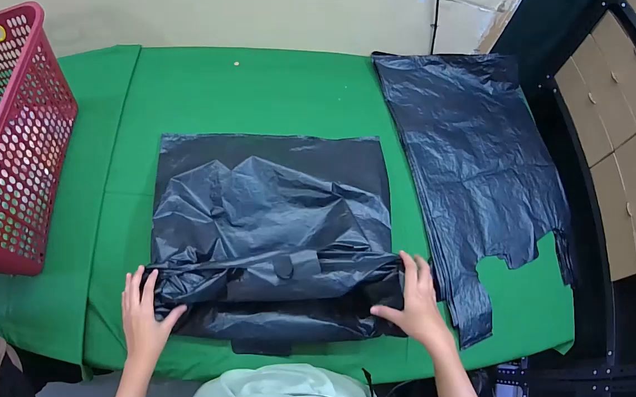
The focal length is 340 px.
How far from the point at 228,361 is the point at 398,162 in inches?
22.12

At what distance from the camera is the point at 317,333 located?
0.556 metres

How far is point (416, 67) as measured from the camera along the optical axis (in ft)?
2.889

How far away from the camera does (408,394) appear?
1201 millimetres

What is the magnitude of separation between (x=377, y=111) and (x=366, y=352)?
1.814 feet

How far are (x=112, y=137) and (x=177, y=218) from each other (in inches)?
11.60

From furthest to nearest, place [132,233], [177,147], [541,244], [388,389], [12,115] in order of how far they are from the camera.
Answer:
[388,389] → [541,244] → [177,147] → [132,233] → [12,115]

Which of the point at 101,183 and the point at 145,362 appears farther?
the point at 101,183

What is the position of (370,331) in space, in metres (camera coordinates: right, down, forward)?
(0.097, 0.230, 0.559)

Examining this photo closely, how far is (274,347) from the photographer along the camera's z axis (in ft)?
1.882

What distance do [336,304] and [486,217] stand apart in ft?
1.486

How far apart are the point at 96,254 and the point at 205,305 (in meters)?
0.259

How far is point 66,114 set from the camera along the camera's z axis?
2.001 ft

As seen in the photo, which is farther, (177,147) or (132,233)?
(177,147)

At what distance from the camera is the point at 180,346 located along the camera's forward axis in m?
0.549

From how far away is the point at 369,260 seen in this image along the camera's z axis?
0.550 meters

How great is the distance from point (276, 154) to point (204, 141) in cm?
16.2

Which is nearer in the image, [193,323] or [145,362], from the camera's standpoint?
[145,362]

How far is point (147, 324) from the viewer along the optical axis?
0.441 m

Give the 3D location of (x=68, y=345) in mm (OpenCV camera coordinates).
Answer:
(-463, 302, 484)

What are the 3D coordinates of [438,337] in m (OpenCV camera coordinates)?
(0.173, 0.193, 0.428)

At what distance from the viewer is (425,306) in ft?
1.524

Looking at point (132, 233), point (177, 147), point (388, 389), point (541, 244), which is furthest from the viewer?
point (388, 389)
